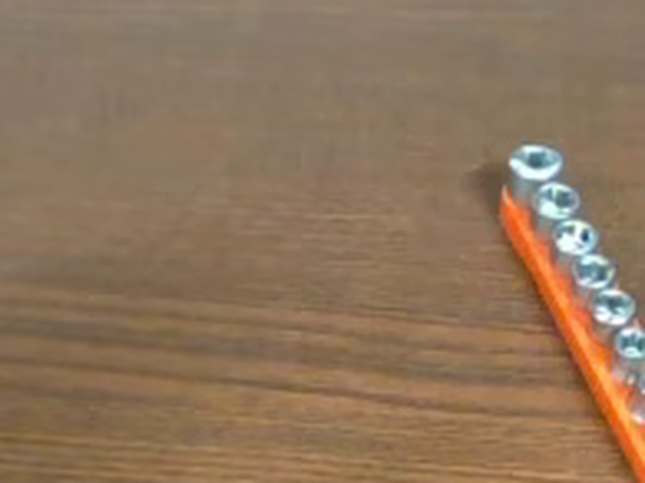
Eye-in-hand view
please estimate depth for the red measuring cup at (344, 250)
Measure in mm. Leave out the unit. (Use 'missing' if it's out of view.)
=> missing
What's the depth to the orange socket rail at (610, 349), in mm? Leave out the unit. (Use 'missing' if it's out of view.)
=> 265
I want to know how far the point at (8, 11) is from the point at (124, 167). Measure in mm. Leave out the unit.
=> 113
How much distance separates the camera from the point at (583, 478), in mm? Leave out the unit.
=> 256
